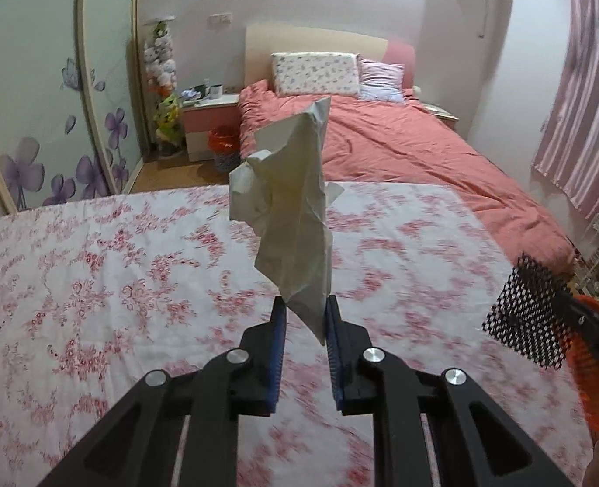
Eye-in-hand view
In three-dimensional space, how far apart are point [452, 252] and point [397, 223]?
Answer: Best guess: 8.6 cm.
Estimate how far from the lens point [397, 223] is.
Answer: The camera is 35.0 cm from point [397, 223].
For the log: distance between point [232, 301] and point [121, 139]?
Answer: I get 182.1 cm.
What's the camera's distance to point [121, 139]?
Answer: 143.5 cm.
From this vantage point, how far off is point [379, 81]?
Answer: The depth is 182.4 cm.
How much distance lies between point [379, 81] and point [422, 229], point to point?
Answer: My estimate is 201.3 cm.
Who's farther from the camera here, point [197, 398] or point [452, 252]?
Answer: Point [452, 252] is deeper.
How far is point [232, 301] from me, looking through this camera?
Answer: Roughly 24.7 cm from the viewpoint.
